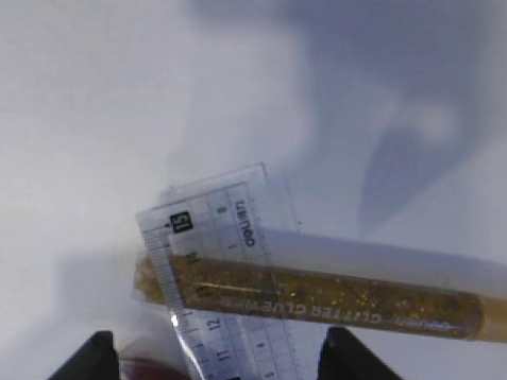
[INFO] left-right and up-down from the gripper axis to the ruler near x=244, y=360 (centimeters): right 0.9, down 2.8
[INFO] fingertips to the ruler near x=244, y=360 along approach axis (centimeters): 2.9
